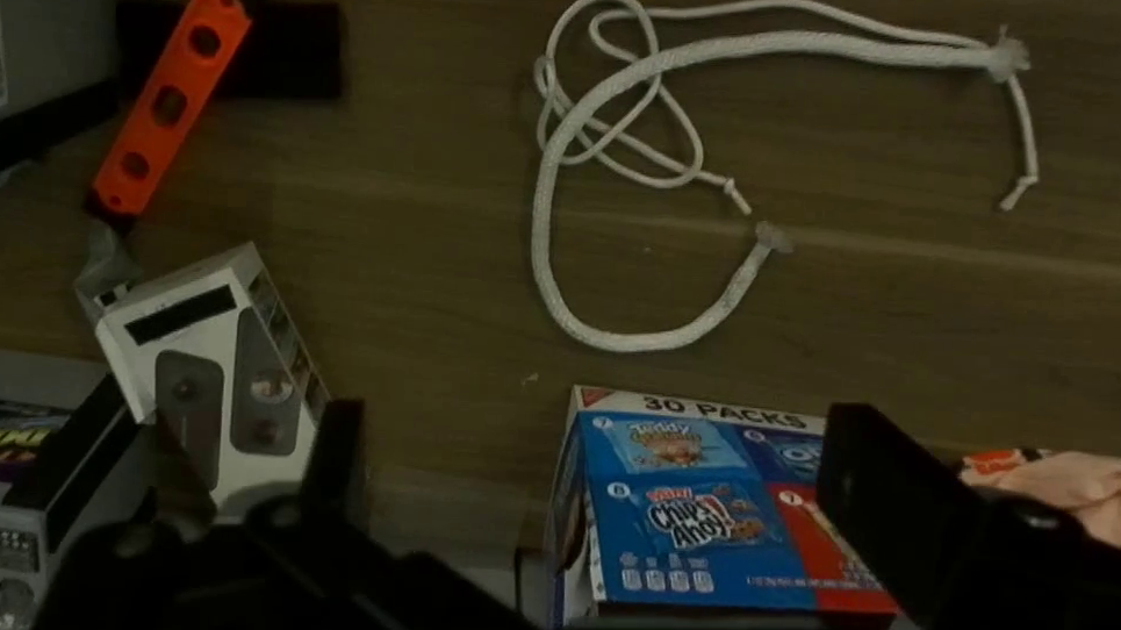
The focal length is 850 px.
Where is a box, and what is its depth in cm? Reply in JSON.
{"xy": [196, 334], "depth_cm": 63.9}
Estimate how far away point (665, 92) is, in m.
0.599
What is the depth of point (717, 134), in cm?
61.3
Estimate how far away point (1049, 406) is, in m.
0.682
